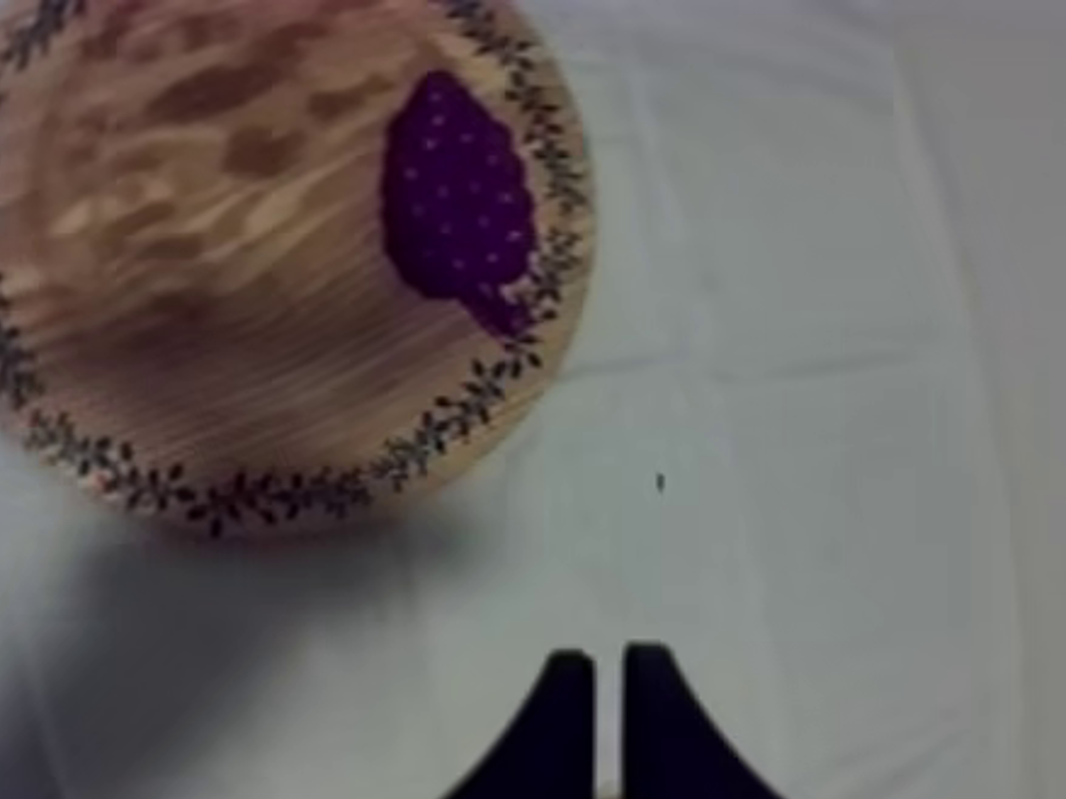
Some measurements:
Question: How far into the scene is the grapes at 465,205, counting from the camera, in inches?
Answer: 14.5

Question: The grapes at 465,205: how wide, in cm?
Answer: 6.4

